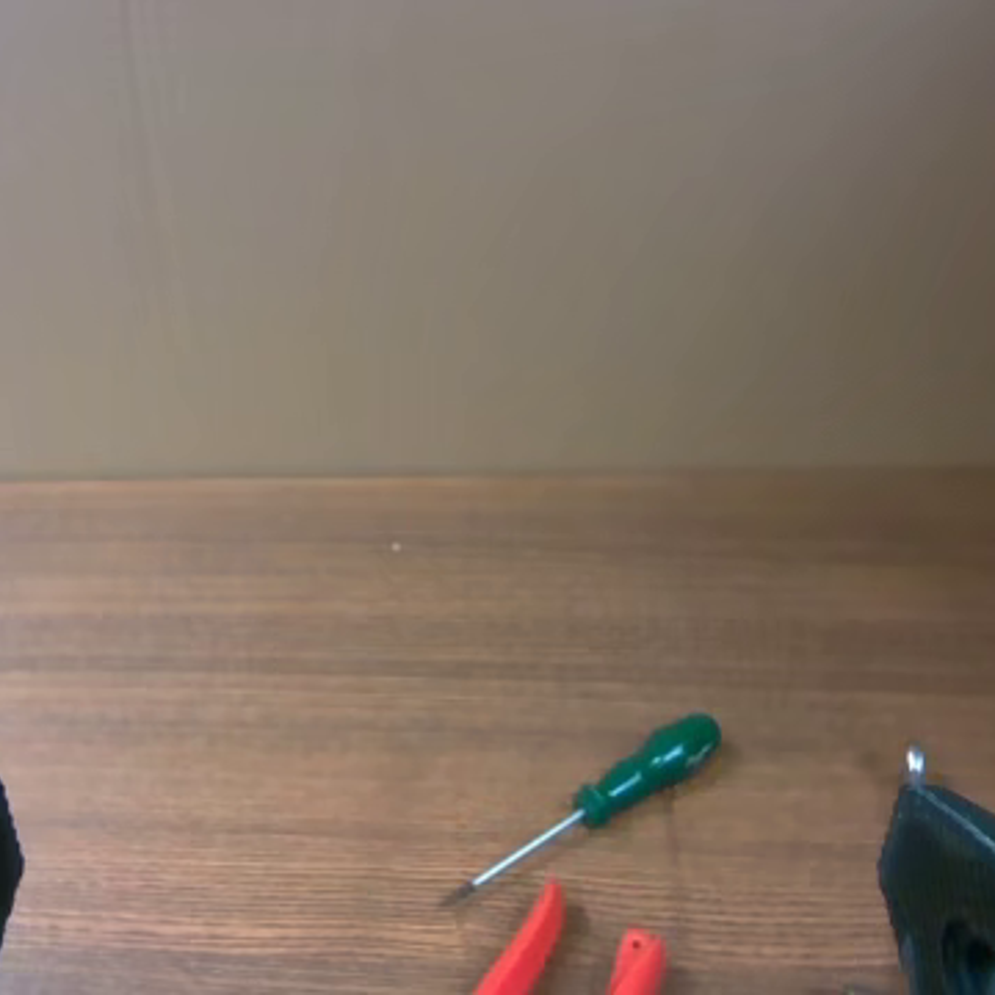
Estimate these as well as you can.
To open up the sideways distance to the orange-handled pliers @ (650, 954), should the arm shift right or left as seen by the wrist camera?
A. right
B. left
Answer: B. left
Which way does the green screwdriver @ (681, 744) travel if it's shoved inward, toward the photo's middle, left or right?
A. left
B. right
Answer: A. left
